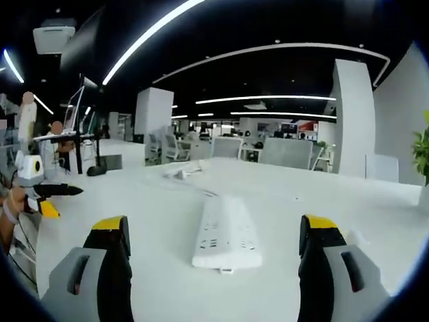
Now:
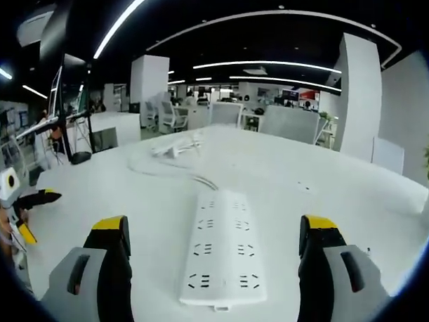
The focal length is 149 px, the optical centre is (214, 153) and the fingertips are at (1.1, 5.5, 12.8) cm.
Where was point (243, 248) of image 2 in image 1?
[245, 242]
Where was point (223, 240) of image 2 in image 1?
[227, 235]
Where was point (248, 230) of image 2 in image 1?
[249, 230]
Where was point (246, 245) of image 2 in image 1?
[247, 240]
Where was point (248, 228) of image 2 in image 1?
[248, 229]
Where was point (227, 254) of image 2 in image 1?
[230, 245]
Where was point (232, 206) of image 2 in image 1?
[235, 211]
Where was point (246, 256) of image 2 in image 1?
[247, 249]
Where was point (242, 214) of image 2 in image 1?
[244, 218]
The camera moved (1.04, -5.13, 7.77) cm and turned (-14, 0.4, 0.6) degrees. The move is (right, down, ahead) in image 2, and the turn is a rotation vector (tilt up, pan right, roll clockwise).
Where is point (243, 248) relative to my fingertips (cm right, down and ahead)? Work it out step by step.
Match in image 1: (245, 242)
Lens distortion: too large to triangulate
Depth ≈ 14.8 cm
Right of the camera ≈ 3.5 cm
Down from the camera ≈ 11.3 cm
From the fingertips = (right, down, depth) - fingertips = (3.5, 11.3, 14.8) - (1.1, 5.5, 12.8) = (2.4, 5.8, 2.0) cm
Between the fingers? no
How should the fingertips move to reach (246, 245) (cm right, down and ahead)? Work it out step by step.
Match in image 1: (247, 240)
Lens distortion: too large to triangulate
Depth ≈ 15.3 cm
Right of the camera ≈ 3.9 cm
Down from the camera ≈ 11.1 cm
From the fingertips = (right, down, depth) - fingertips = (3.9, 11.1, 15.3) - (1.1, 5.5, 12.8) = (2.8, 5.6, 2.5) cm
Between the fingers? no
